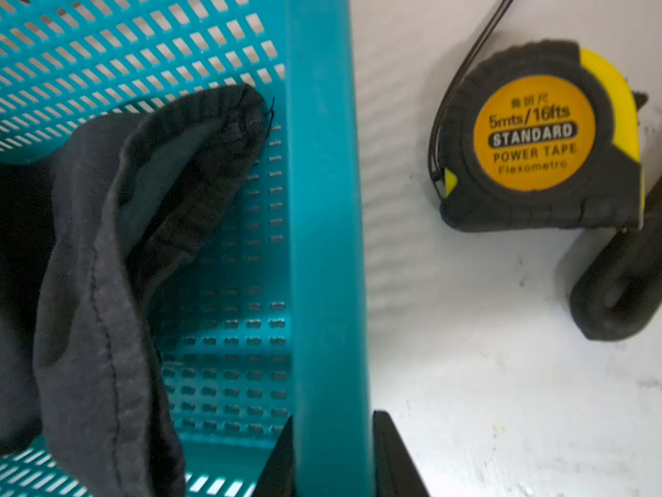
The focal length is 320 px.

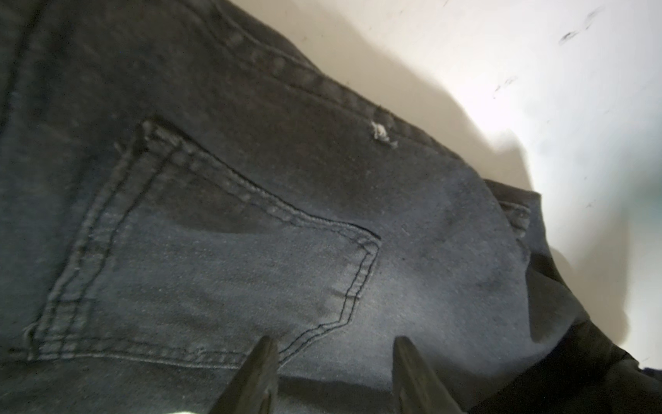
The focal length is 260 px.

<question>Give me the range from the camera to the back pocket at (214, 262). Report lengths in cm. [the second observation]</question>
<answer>I'd say 12.6 cm.</answer>
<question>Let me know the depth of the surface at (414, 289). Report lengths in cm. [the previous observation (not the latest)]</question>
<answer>It's about 16.3 cm away.</answer>
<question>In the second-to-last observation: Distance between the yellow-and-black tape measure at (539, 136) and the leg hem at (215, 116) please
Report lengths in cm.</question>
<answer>Estimated: 14.7 cm.</answer>
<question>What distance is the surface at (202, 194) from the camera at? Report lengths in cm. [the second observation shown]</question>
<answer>Around 10.0 cm.</answer>
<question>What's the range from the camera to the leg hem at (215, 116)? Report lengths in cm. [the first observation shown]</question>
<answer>I'd say 16.6 cm.</answer>
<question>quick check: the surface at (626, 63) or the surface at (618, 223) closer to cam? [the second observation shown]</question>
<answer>Looks like the surface at (626, 63).</answer>
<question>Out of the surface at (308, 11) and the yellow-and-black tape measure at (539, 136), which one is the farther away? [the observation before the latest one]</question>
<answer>That's the yellow-and-black tape measure at (539, 136).</answer>
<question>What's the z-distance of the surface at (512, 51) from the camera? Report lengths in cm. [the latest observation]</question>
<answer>About 12.6 cm.</answer>
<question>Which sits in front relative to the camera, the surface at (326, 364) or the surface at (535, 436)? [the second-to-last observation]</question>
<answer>The surface at (326, 364) sits closer.</answer>
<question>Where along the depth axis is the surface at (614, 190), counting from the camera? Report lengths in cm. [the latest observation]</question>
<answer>I'd say 19.1 cm.</answer>
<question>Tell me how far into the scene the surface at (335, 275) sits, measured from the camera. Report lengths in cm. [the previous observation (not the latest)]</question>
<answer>Around 6.7 cm.</answer>
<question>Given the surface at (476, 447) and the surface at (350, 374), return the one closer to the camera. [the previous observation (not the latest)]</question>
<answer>I'd say the surface at (350, 374).</answer>
